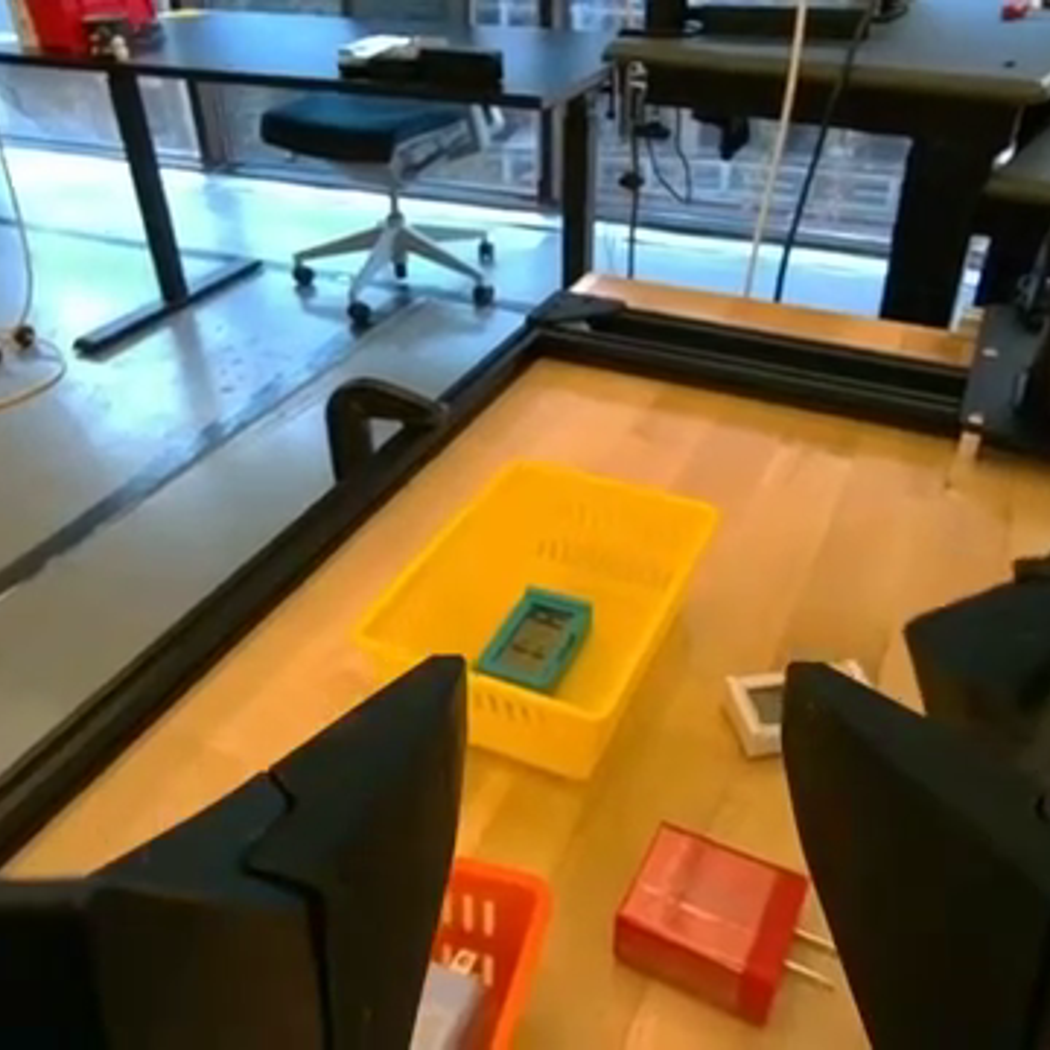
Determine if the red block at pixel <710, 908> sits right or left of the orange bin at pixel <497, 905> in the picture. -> Right
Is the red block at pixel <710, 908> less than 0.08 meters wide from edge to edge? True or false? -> True
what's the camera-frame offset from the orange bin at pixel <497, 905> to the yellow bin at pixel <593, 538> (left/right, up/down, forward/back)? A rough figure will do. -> 0.04 meters right, 0.11 meters up, 0.19 meters forward
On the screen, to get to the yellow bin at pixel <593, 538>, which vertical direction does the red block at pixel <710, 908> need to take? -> Up
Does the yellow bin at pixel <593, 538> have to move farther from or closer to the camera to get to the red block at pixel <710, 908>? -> Closer
